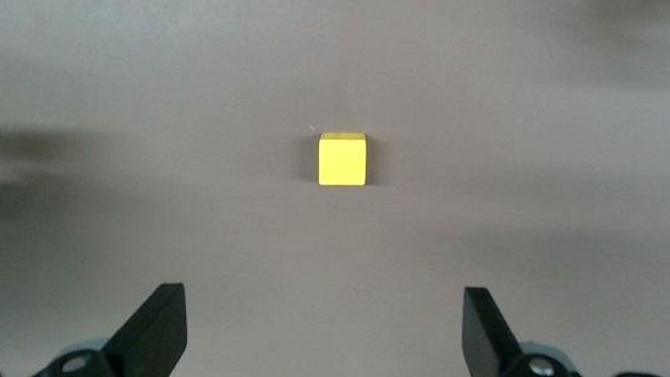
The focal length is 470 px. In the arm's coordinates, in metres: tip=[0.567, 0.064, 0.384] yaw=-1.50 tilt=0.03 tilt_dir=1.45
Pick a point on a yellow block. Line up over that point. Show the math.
Yellow block: pixel (341, 149)
Spot straight below the gripper: (357, 147)
Offset right in the image ~ -0.016 m
Offset up in the image ~ -0.003 m
Image right, in the arm's axes = (cos(yaw), sin(yaw)) = (cos(-1.50), sin(-1.50)) = (0.071, -0.997)
Image up, in the arm's axes = (-sin(yaw), cos(yaw)) = (0.997, 0.071)
Move = offset right * image right + offset up * image up = -0.016 * (0.071, -0.997) + (-0.003) * (0.997, 0.071) = (-0.004, 0.016) m
Goal = tip + move = (0.567, 0.064) + (-0.004, 0.016) = (0.563, 0.080) m
Length of the move = sqrt((-0.004)**2 + 0.016**2) = 0.016 m
Lined up before moving (within 0.02 m)? 0.016 < 0.02, so yes
